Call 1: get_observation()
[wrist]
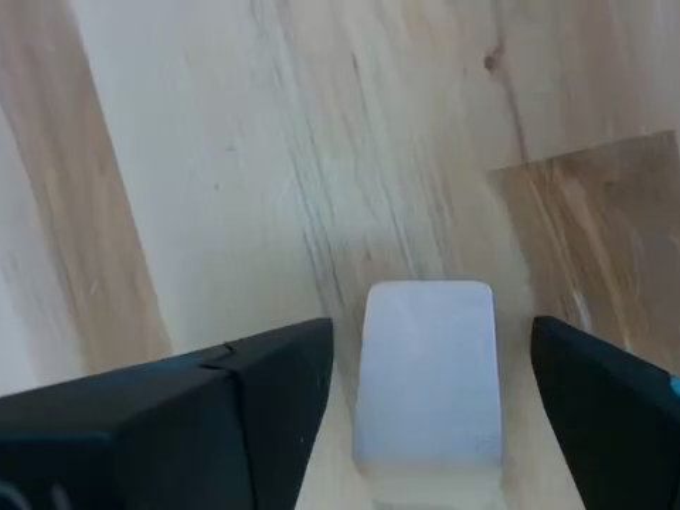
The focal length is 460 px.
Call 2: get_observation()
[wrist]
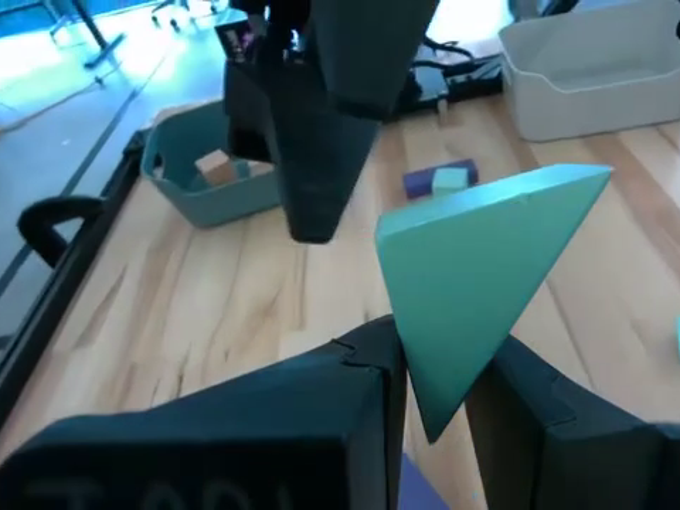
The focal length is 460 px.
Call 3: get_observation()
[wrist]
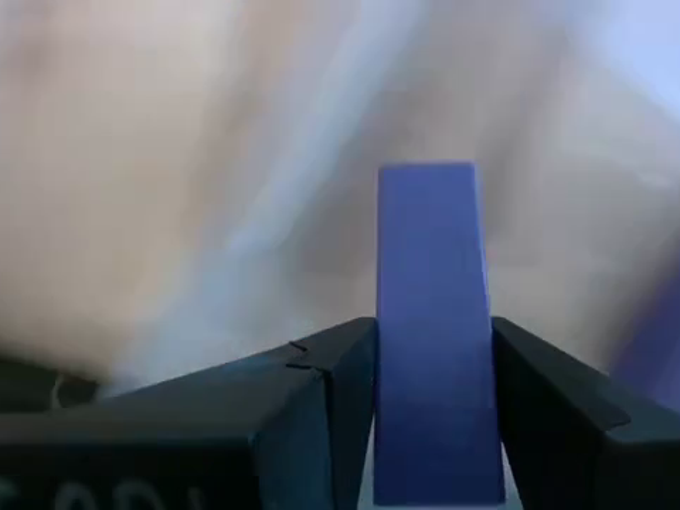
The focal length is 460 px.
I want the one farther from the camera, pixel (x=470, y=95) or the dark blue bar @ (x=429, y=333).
Pixel (x=470, y=95)
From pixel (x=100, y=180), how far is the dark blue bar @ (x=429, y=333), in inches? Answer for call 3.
Approx. 4.2 inches
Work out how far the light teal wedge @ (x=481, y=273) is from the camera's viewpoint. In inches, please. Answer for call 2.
Approx. 2.8 inches
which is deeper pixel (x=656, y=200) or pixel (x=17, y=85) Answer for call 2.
Pixel (x=17, y=85)
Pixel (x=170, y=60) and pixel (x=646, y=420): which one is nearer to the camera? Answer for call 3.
Pixel (x=646, y=420)
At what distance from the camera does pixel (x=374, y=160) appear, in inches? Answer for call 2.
Approx. 20.9 inches
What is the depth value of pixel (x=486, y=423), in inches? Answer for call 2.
Approx. 3.1 inches
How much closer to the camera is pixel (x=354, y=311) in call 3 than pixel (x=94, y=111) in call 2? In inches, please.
125.5 inches
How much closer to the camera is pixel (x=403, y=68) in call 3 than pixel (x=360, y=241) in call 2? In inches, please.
12.2 inches
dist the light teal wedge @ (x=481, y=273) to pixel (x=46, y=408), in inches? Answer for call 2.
Approx. 17.0 inches
